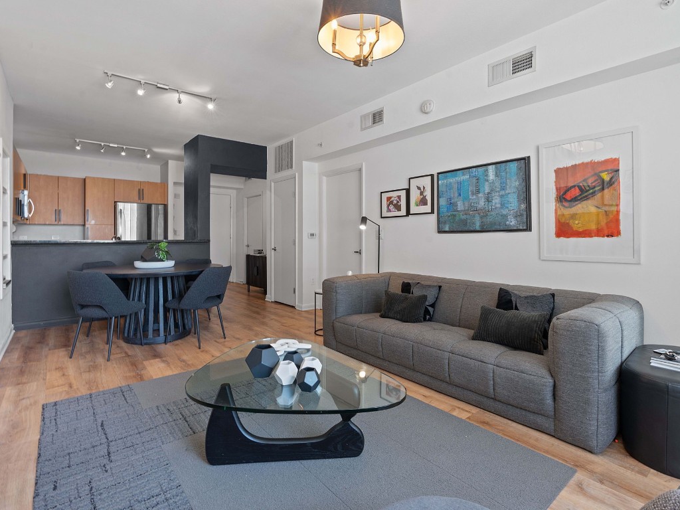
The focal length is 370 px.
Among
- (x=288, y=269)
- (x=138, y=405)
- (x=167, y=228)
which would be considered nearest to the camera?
(x=138, y=405)

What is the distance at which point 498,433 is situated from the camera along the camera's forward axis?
213cm

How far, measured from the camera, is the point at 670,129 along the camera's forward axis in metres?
2.45

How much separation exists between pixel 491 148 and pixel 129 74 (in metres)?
3.59

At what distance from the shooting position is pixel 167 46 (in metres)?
3.19

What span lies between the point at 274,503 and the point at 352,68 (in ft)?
11.3

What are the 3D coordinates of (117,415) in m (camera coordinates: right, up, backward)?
(-1.38, -1.00, -2.35)

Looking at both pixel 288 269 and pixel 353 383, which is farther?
pixel 288 269

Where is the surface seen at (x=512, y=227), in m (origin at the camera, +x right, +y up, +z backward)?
(1.54, 0.25, -3.31)

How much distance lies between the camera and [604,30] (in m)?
2.51

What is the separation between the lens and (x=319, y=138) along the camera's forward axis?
5279 millimetres

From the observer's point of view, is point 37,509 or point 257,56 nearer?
point 37,509

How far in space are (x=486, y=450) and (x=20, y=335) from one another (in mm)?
4912

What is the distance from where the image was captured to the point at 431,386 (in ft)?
8.93

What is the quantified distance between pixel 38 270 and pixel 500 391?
17.3 feet

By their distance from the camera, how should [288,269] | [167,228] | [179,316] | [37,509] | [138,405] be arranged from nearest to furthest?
[37,509], [138,405], [179,316], [288,269], [167,228]

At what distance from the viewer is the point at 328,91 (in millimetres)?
4100

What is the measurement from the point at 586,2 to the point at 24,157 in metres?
8.47

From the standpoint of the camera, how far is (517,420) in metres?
2.24

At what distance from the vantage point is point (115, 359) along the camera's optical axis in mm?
3424

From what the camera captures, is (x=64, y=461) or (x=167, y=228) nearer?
(x=64, y=461)

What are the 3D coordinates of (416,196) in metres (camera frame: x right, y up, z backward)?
(0.86, 0.65, -4.17)

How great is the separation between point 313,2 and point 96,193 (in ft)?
19.8
